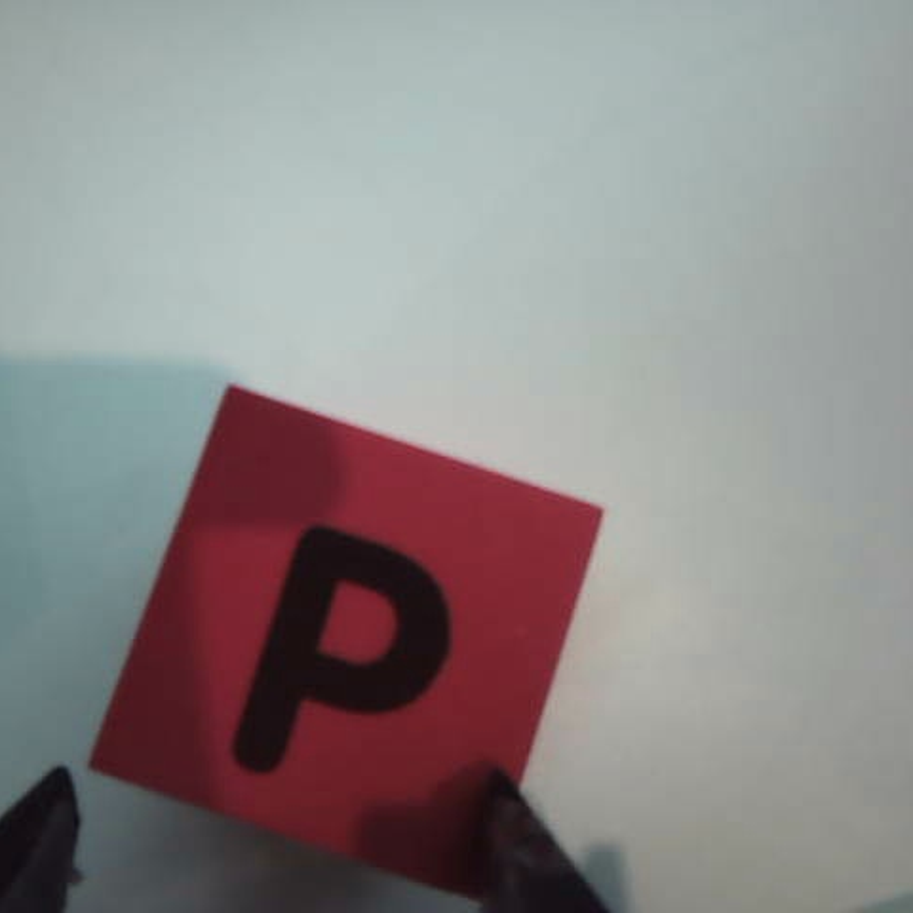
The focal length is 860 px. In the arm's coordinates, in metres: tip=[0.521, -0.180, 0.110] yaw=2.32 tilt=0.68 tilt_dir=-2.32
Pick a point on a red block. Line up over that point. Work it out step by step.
Red block: at (377, 784)
Spot straight below the gripper: (279, 802)
Error right in the picture ≈ 0.011 m
Error up in the picture ≈ 0.003 m
Picture right, in the arm's axes = (cos(yaw), sin(yaw)) = (cos(2.32), sin(2.32)) = (-0.681, 0.732)
Picture up, in the arm's axes = (-sin(yaw), cos(yaw)) = (-0.732, -0.681)
Move = error right * picture right + error up * picture up = 0.011 * (-0.681, 0.732) + 0.003 * (-0.732, -0.681) = (-0.010, 0.006) m
New position = tip + move = (0.521, -0.180) + (-0.010, 0.006) = (0.511, -0.174) m
Length of the move = sqrt((-0.010)^2 + 0.006^2) = 0.012 m
Lined up already (within 0.02 m)? 0.012 < 0.02, so yes
